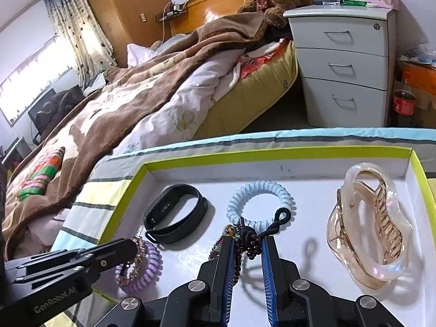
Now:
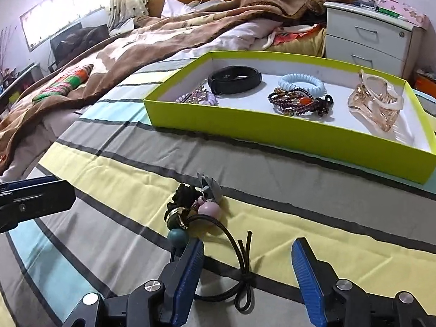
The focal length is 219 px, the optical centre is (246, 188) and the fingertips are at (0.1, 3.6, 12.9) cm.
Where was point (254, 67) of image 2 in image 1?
[200, 183]
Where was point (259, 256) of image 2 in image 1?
out of view
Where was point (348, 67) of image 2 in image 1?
[322, 151]
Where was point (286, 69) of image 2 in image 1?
[242, 171]
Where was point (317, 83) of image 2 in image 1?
[280, 193]
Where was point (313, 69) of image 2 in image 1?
[276, 165]
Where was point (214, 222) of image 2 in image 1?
out of view
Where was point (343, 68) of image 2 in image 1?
[315, 155]
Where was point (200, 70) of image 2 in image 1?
[142, 192]
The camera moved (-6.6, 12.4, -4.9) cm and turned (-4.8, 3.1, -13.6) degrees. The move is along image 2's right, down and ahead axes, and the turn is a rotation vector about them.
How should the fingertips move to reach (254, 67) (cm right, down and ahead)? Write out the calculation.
Same point in image 1: (200, 183)
Lens distortion: too large to triangulate
Estimated depth ≈ 27.1 cm
Right of the camera ≈ 1.2 cm
Down from the camera ≈ -16.9 cm
Offset = (right, down, depth) - fingertips = (1.2, -16.9, 27.1) - (0.1, 3.6, 12.9) = (1.1, -20.5, 14.2) cm
Between the fingers? no
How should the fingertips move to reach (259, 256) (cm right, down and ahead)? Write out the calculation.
Same point in image 1: out of view, so can't triangulate
Estimated depth ≈ 12.5 cm
Right of the camera = (x - centre x) × depth / focal length = (259 - 246) × 12.5 / 219 = 0.7 cm
Down from the camera = (y - centre y) × depth / focal length = (256 - 188) × 12.5 / 219 = 3.9 cm
Offset = (right, down, depth) - fingertips = (0.7, 3.9, 12.5) - (0.1, 3.6, 12.9) = (0.6, 0.3, -0.4) cm
Between the fingers? yes
